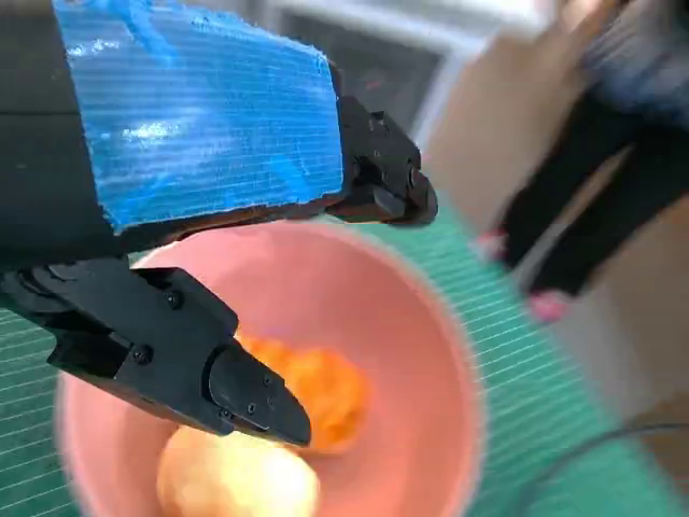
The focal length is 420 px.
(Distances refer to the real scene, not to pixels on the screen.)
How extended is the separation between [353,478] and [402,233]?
0.806ft

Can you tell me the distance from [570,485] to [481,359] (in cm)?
10.3

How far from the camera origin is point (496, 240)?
1.343 m

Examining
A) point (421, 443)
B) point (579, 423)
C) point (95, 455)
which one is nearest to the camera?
point (95, 455)

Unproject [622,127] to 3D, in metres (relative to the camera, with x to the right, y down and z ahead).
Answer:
(0.631, -0.301, 0.943)

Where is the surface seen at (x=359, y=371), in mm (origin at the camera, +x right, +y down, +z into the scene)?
(10, 71, 272)

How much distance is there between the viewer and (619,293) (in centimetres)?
151.1

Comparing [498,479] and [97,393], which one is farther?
[498,479]

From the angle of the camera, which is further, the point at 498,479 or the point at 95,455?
the point at 498,479

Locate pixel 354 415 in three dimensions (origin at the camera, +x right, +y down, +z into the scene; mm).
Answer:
(7, 92, 252)

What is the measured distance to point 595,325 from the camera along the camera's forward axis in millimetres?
1389

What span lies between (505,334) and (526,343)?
0.064 feet

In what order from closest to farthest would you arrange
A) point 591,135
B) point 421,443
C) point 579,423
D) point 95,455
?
point 95,455 < point 421,443 < point 579,423 < point 591,135

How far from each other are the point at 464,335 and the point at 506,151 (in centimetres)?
171.5

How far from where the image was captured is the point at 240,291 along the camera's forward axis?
26.6 cm

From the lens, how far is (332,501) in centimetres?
22.5

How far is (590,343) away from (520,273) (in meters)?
0.304

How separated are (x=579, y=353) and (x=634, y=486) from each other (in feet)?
3.747

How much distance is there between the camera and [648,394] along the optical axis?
4.102 feet

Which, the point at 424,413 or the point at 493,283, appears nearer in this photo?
the point at 424,413

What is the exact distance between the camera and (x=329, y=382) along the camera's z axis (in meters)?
0.258

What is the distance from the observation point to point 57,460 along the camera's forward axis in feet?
0.778

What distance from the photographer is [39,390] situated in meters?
0.259
